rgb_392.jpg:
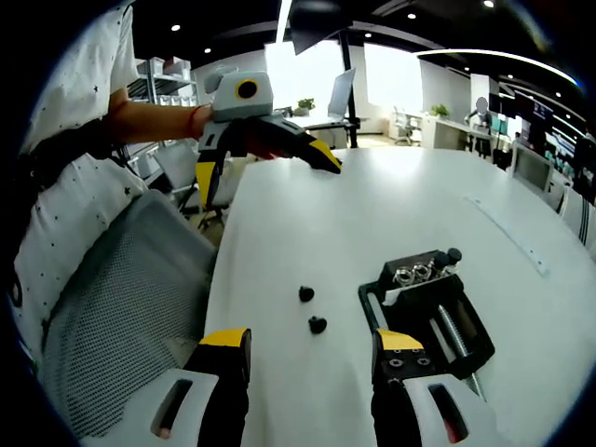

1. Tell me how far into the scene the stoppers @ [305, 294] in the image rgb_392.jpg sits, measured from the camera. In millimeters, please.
About 223 millimeters.
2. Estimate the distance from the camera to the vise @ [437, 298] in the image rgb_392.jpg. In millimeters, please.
About 162 millimeters.
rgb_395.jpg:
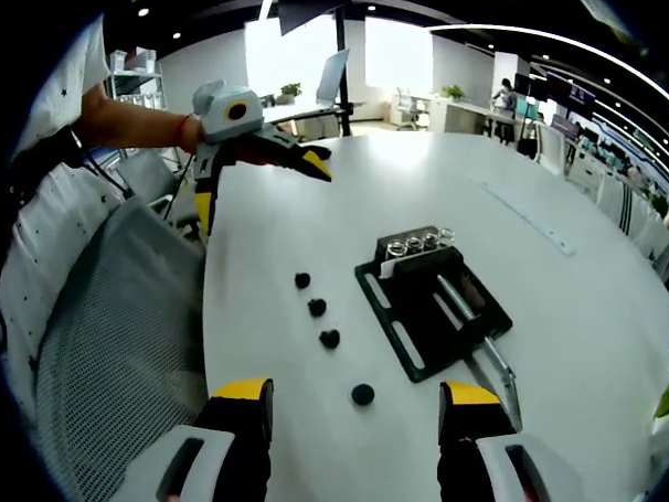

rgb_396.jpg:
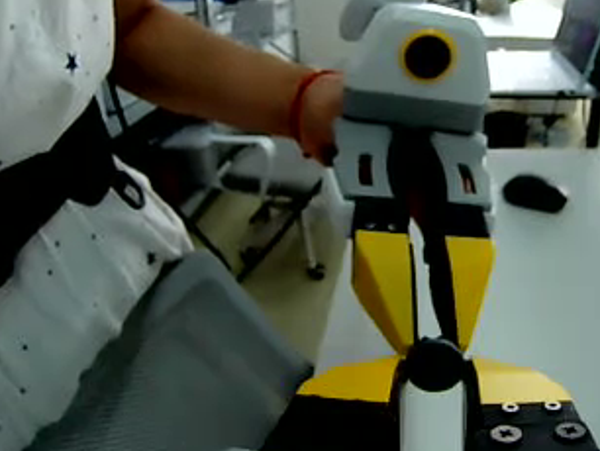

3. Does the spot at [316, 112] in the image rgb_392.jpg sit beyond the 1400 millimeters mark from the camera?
Yes.
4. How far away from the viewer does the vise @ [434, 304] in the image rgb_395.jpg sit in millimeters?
About 219 millimeters.
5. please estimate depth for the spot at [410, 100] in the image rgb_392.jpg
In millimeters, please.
About 3554 millimeters.
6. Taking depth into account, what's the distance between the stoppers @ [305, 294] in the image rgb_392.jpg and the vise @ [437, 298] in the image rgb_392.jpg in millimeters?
About 146 millimeters.
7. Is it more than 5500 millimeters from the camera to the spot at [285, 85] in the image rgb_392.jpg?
No.
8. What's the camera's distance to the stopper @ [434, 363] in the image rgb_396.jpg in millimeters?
About 118 millimeters.
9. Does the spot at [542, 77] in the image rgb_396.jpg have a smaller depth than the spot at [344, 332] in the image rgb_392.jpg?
No.
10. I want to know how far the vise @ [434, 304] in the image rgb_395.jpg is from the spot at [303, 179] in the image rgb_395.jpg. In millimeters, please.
About 389 millimeters.
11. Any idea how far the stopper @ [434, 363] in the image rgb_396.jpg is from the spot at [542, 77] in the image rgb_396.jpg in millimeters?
About 812 millimeters.
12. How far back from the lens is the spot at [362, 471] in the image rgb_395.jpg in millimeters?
About 120 millimeters.
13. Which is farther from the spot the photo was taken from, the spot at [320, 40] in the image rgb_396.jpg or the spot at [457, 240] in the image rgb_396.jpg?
The spot at [320, 40] in the image rgb_396.jpg.
